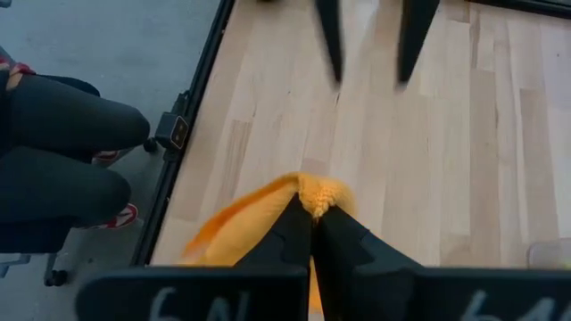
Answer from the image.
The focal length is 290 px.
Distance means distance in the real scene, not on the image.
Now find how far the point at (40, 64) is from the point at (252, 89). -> about 155.9 cm
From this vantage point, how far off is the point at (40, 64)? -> about 145.7 cm
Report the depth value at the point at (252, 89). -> about 51.6 cm
